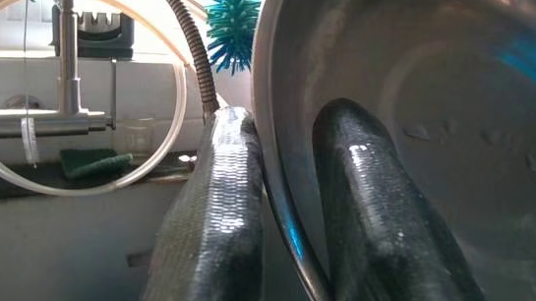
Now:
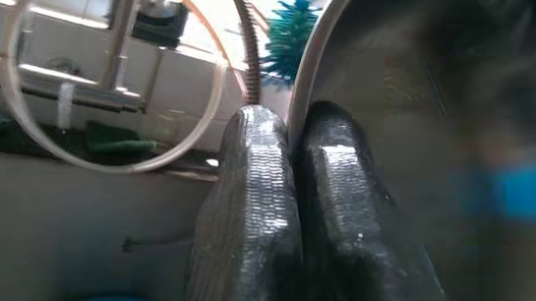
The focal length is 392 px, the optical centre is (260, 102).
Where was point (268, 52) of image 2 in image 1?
[211, 38]
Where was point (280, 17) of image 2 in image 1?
[215, 1]
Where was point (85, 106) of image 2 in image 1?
[52, 136]
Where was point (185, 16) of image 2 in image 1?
[131, 24]
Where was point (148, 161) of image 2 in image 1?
[130, 174]
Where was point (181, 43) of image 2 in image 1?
[134, 52]
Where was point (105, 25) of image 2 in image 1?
[53, 52]
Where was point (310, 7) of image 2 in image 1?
out of view
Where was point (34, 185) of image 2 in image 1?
[22, 225]
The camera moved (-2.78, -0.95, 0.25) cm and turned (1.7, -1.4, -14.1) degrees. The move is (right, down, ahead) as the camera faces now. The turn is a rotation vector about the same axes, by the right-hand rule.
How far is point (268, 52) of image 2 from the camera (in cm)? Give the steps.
In image 1: (211, 38)
Lens distortion: small
Without the rotation = (211, 38) rotated by (-1.7, 1.4, 14.1) degrees = (236, 41)
Disparity in x = 236 - 268 = -32 px
Pixels from centre = 236 - 260 = -24 px
Depth = (focal length × move right - pixels from centre × move ahead) / disparity = (392 × (-2.78) - (-24) × 0.25) / (-32) = (-1089.76 - (-6)) / (-32) = -1083.76 / (-32) = 33.9 cm
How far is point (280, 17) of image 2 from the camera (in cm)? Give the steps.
In image 1: (215, 1)
Lens distortion: small
Without the rotation = (215, 1) rotated by (-1.7, 1.4, 14.1) degrees = (249, 7)
Disparity in x = 249 - 280 = -31 px
Pixels from centre = 249 - 260 = -11 px
Depth = (focal length × move right - pixels from centre × move ahead) / disparity = (392 × (-2.78) - (-11) × 0.25) / (-31) = (-1089.76 - (-2.75)) / (-31) = -1087.01 / (-31) = 35.1 cm
